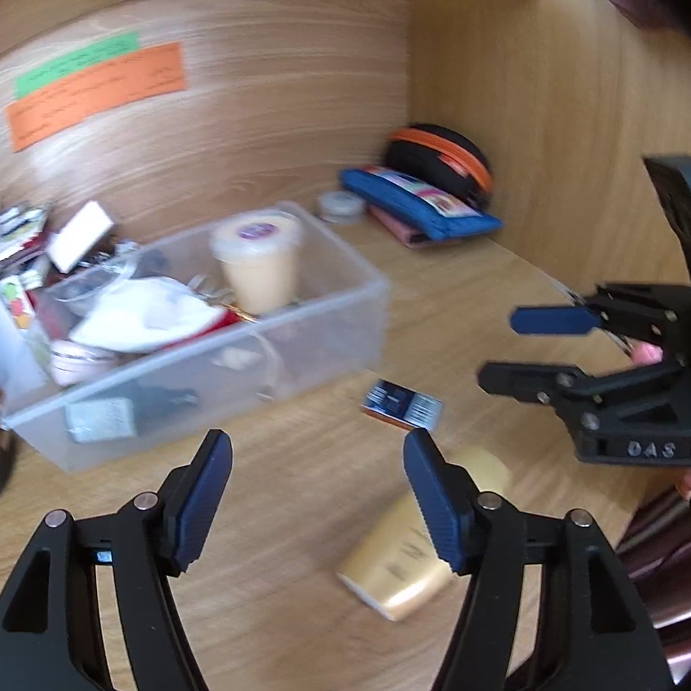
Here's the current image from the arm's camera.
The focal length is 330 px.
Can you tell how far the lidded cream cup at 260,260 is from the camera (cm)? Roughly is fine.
approx. 22 centimeters

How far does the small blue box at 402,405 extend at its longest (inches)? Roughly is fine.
approx. 2 inches

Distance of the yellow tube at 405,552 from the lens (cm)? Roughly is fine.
approx. 13 centimeters

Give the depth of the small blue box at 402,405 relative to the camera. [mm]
approx. 211 millimeters

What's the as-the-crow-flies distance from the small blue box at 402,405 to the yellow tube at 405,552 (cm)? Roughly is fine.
approx. 10 centimeters

